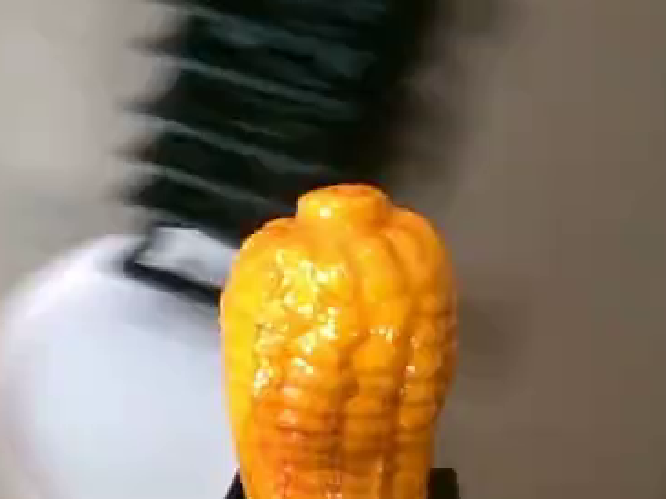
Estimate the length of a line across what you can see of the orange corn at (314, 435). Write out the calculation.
Physical span ≈ 3.6 cm
Edge pixels: (235, 435), (432, 435)
Span in pixels = 432 - 235 = 197 px
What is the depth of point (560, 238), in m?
0.401
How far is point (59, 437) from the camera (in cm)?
34.2
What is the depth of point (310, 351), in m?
0.116
